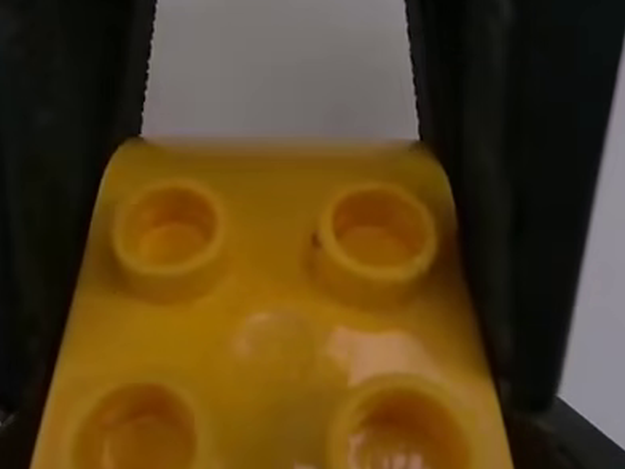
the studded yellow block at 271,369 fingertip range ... 42 mm
